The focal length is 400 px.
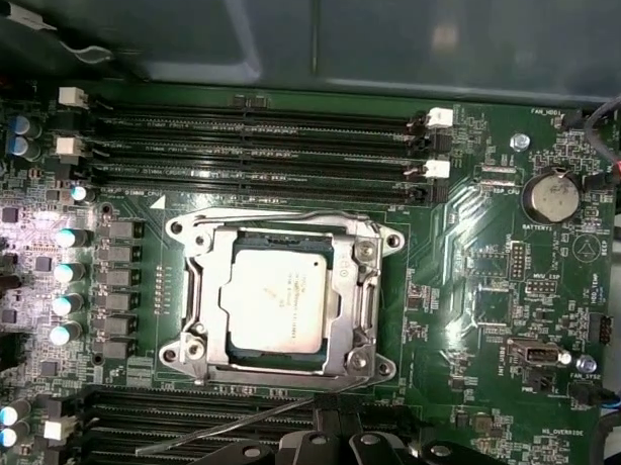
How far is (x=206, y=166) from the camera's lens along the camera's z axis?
0.568 ft

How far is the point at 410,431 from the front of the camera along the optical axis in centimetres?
15.8

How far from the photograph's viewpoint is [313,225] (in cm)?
17.2

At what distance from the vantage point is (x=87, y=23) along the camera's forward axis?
0.453 ft

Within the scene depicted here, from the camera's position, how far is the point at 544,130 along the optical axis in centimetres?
17.5

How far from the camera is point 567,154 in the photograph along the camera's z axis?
6.90 inches

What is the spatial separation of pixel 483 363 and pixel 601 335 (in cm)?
5.0

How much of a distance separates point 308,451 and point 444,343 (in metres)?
0.094

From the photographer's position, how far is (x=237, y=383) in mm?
173

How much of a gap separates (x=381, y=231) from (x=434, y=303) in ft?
0.128

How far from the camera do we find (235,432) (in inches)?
6.53

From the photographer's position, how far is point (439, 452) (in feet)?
0.341

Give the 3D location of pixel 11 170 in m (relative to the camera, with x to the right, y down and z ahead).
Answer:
(-0.133, -0.028, 0.175)

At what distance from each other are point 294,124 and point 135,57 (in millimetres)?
70

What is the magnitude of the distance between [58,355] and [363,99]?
0.574ft

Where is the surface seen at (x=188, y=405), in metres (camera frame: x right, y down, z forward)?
(-0.053, 0.076, 0.171)

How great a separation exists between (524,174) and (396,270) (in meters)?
0.070

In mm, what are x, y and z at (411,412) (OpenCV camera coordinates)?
(43, 78, 170)
